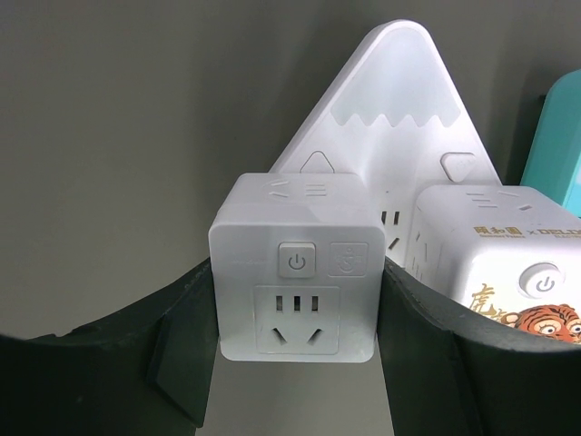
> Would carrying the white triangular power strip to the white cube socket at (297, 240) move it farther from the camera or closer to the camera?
closer
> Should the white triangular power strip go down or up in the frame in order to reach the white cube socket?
down
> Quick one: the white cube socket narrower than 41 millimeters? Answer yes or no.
no
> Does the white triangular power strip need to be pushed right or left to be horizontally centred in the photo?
left
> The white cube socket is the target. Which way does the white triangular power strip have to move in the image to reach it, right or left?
left
